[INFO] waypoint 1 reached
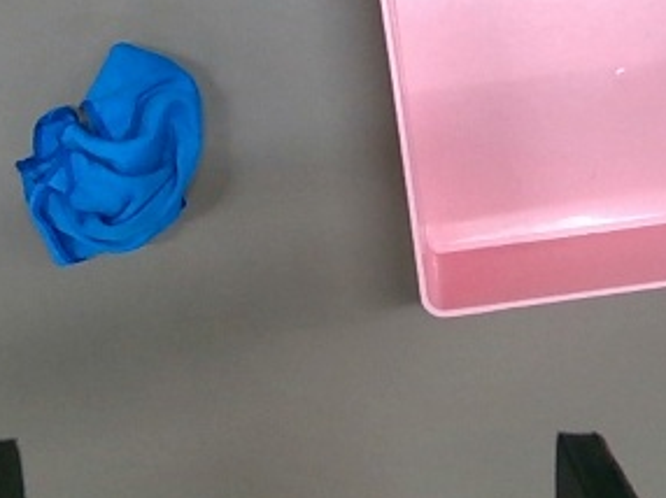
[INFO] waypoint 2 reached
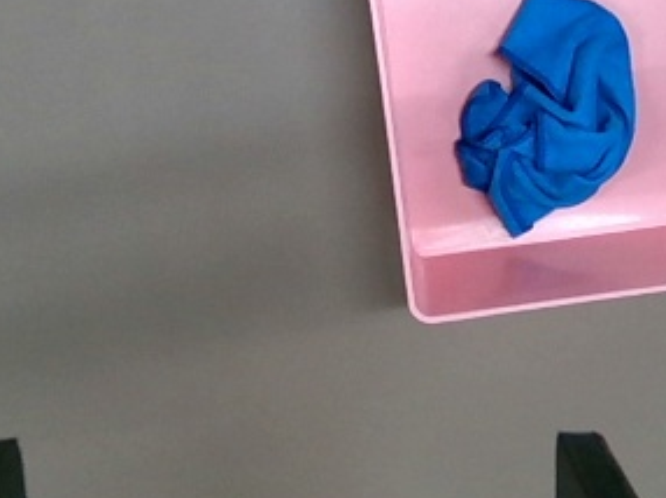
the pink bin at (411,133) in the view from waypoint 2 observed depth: 25.2 inches.
